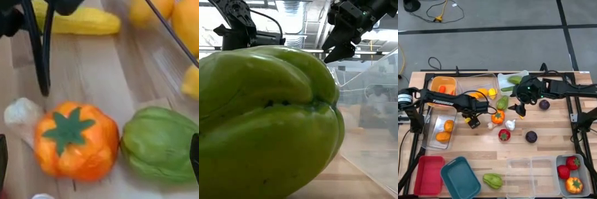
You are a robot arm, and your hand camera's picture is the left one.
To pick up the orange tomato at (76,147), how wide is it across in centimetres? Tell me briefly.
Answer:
I'd estimate 7.6 cm.
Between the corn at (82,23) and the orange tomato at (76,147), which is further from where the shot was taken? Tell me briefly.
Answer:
The corn is deeper.
